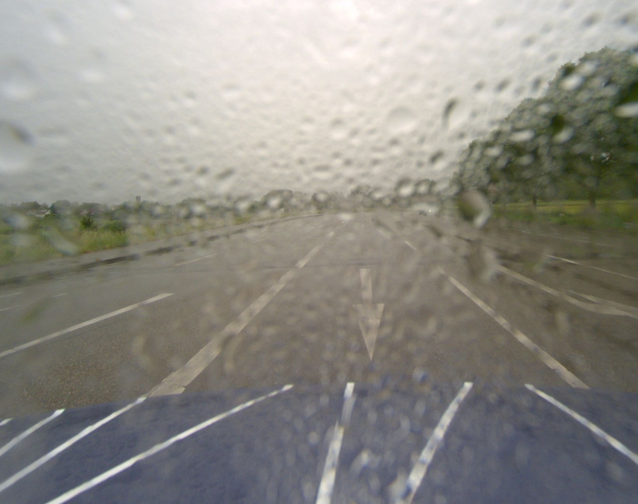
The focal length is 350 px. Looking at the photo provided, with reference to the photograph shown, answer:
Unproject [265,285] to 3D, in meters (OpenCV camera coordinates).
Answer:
(-1.12, 0.68, 7.83)

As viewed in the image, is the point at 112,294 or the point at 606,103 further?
the point at 606,103

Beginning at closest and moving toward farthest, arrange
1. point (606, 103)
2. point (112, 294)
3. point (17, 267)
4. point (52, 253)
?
point (112, 294), point (17, 267), point (52, 253), point (606, 103)

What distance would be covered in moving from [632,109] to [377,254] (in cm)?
1589

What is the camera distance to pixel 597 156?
22.0 meters

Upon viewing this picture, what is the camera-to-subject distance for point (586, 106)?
67.8ft

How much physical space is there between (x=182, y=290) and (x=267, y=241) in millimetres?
9479

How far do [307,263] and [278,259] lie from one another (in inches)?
68.0

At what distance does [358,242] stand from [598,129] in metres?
18.6

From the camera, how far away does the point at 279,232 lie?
22.6 meters

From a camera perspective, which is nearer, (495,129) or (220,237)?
(220,237)

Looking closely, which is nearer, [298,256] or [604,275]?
[604,275]

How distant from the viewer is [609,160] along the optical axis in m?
23.8

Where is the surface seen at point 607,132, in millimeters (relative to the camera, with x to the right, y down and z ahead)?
(18826, -7714, 20218)

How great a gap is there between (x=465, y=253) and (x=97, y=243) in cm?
1456

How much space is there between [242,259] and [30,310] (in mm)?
5607

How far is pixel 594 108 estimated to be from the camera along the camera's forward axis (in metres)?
20.0

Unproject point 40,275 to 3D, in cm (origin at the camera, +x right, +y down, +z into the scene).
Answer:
(-773, 58, 1076)

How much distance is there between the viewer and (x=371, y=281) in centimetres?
761

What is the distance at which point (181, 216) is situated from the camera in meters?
24.1

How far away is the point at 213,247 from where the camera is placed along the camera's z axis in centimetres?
1632

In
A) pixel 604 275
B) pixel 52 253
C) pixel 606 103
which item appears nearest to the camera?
pixel 604 275

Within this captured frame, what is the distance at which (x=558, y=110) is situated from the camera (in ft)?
72.4
